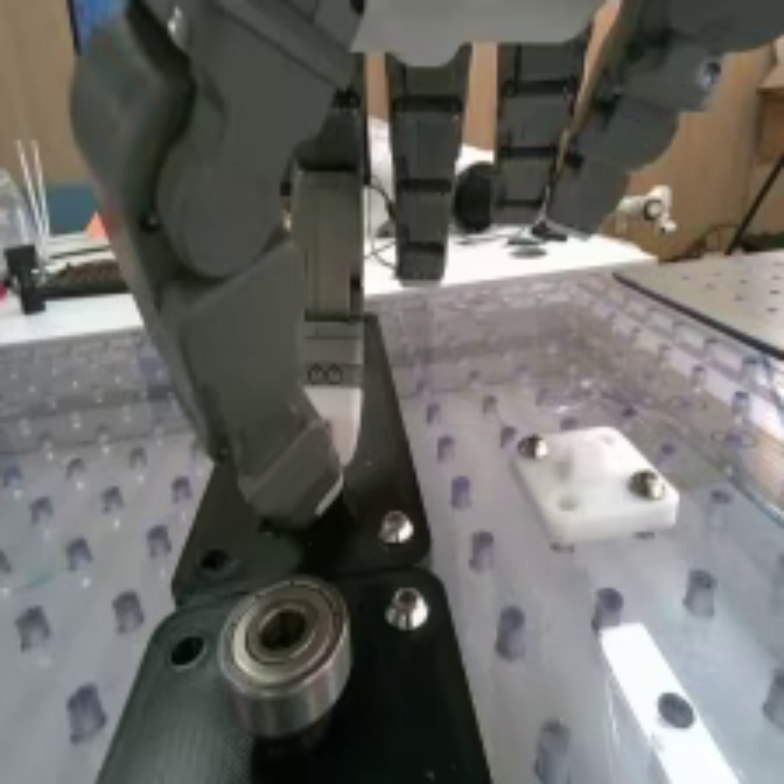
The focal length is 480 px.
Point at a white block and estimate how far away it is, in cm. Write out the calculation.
Location: (596, 484)
Endpoints: (530, 493), (658, 474)
Span in the image = sqrt((658 - 530)^2 + (493 - 474)^2) = 129 px
Real span: about 3.7 cm
Depth = focal length * real span / span in the image = 480 * 3.7 / 129 = 13.8 cm
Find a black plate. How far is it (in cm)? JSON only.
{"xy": [393, 684], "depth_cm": 9.4}
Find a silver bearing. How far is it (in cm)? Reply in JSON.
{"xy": [285, 656], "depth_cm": 8.3}
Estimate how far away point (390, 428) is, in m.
0.18
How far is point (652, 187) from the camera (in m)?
2.61
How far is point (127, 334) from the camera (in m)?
0.34
